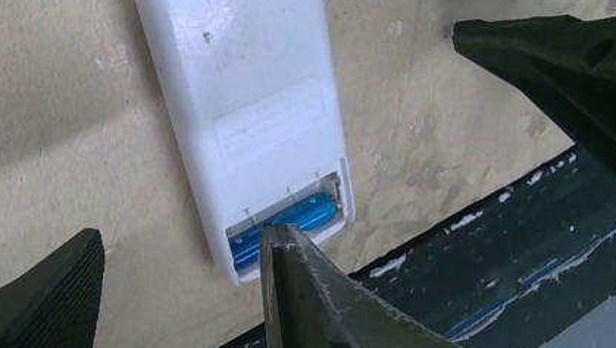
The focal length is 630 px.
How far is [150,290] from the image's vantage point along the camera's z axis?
21.4cm

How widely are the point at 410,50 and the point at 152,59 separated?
10.3 cm

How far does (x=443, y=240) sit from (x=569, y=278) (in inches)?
4.28

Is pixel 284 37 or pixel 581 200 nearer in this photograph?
pixel 284 37

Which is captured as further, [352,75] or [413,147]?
[413,147]

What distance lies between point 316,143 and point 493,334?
7.26 inches

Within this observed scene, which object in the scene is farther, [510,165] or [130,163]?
[510,165]

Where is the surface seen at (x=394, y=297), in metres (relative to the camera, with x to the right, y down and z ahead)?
(0.037, 0.053, 0.288)

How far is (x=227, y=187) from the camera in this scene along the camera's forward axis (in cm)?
19.3

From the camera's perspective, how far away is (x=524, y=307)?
1.142ft

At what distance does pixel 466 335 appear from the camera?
0.328 meters

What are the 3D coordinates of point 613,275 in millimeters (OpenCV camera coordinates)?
(173, 57, 390)

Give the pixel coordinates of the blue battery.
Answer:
(297,219)

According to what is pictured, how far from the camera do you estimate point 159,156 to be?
195 mm

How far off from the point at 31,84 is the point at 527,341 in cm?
29.7

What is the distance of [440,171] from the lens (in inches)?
10.92

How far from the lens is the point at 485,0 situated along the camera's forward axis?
9.91 inches

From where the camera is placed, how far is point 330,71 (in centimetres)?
19.9
